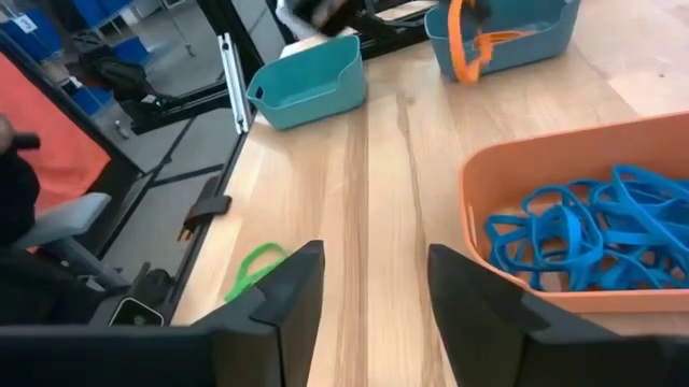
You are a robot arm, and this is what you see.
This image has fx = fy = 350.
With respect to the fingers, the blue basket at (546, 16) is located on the right.
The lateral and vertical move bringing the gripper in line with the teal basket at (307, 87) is 68 millimeters left and 24 millimeters up.
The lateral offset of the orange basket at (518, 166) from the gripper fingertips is 108 millimeters right.
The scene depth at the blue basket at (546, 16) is 414 millimeters.
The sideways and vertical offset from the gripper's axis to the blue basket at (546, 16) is 230 millimeters right and 111 millimeters up.
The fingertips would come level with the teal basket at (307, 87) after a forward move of 442 millimeters.
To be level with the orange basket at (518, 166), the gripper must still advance 134 millimeters.
